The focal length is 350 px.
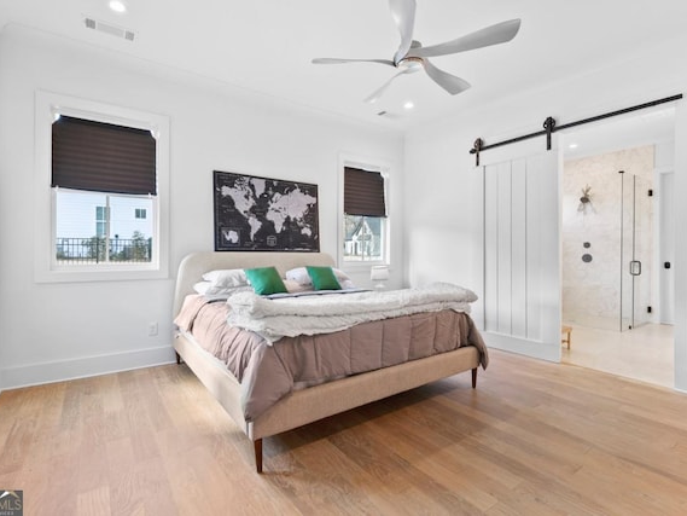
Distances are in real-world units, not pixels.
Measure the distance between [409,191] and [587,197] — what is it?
3.08 metres

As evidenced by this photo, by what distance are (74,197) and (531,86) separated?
4683 mm

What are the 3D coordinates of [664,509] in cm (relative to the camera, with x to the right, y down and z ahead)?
(142, 111, 159)

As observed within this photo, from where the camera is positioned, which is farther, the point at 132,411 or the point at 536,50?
the point at 536,50

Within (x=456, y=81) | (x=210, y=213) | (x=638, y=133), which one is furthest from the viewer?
(x=638, y=133)

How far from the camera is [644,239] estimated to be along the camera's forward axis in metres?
5.53

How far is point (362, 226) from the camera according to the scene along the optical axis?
5.14 m

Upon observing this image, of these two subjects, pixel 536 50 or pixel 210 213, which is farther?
pixel 210 213

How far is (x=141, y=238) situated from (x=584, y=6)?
419 cm

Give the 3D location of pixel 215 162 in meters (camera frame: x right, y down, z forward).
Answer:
(-1.41, -1.04, 3.76)

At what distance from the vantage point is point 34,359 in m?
2.84

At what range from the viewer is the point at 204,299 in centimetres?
298

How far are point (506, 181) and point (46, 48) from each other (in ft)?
15.3

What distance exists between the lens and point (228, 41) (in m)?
2.90

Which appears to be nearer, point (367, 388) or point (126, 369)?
point (367, 388)

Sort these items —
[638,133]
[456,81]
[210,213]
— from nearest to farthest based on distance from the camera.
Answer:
1. [456,81]
2. [210,213]
3. [638,133]

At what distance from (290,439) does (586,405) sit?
220 cm

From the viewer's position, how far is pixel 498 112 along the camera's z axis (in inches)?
165

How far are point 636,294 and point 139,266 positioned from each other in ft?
22.5

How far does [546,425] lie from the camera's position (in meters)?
2.34

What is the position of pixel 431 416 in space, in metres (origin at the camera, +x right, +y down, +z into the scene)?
(0.61, 1.10, 2.44)

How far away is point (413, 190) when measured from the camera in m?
5.26

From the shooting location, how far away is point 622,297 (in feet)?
17.7
